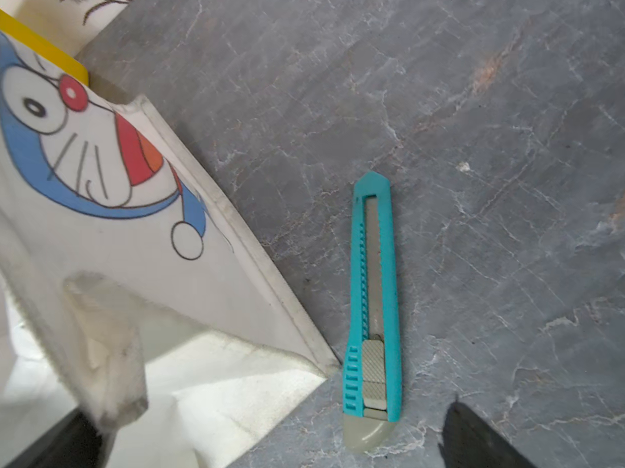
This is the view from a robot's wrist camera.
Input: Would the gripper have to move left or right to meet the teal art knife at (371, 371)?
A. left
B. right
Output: B
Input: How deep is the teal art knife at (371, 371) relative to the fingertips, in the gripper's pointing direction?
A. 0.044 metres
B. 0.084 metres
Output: B
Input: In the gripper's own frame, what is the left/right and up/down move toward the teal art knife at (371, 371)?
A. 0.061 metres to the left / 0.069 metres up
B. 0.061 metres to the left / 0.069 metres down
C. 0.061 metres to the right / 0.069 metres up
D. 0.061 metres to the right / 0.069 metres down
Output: D
